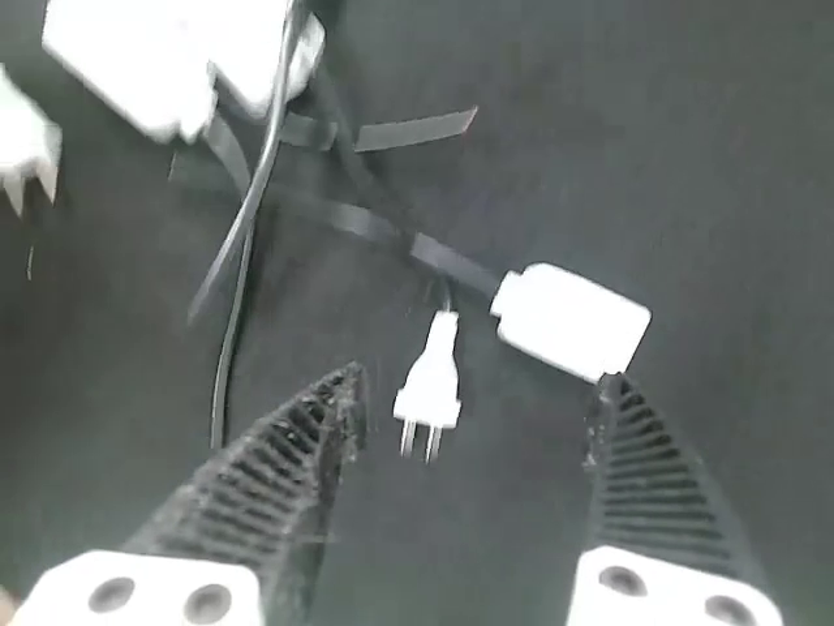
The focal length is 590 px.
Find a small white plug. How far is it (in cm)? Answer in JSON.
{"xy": [429, 384], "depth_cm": 23.5}
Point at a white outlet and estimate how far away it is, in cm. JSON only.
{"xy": [570, 320], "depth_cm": 23.2}
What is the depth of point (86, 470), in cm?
21.9
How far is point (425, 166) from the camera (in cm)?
23.1
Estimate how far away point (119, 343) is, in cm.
21.8
